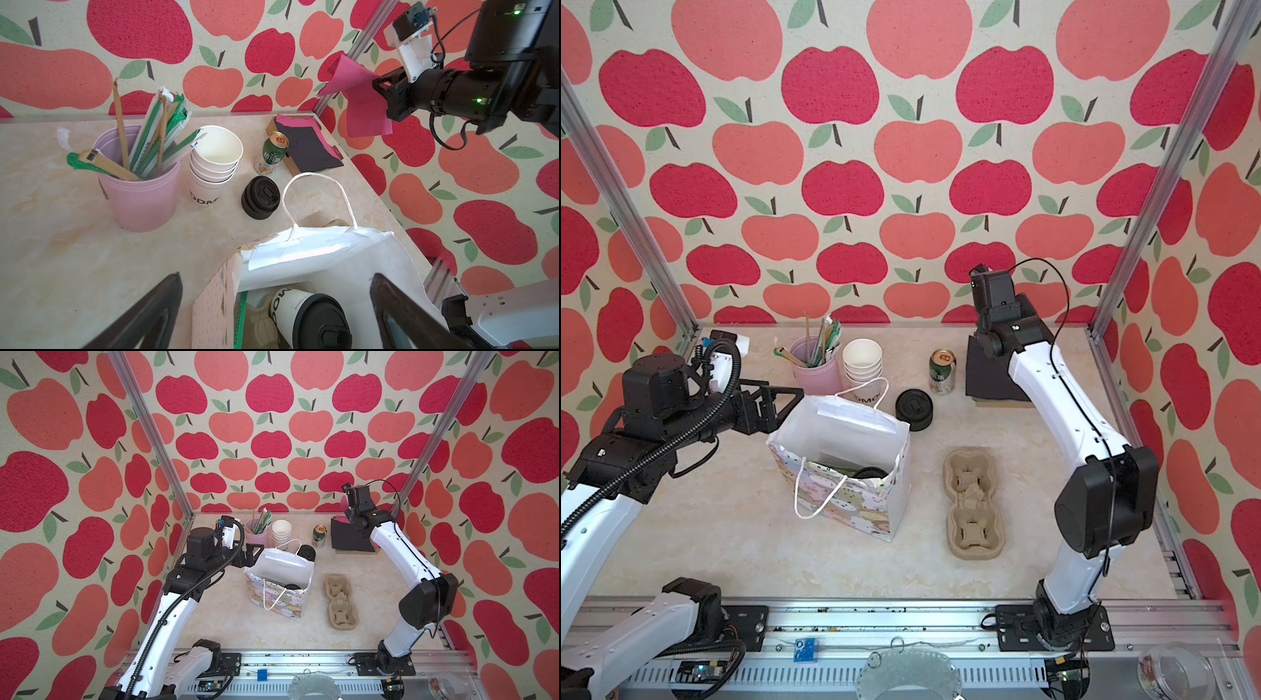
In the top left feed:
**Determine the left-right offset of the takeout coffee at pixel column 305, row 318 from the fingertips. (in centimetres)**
4 cm to the right.

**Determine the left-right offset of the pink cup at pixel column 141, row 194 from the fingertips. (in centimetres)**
19 cm to the left.

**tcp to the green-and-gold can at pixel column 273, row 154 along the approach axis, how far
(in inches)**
16 in.

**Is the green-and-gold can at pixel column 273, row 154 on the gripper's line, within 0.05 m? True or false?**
False.

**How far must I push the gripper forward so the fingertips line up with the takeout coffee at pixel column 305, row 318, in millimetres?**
93 mm.

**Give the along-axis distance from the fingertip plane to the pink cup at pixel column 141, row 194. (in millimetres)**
178 mm.

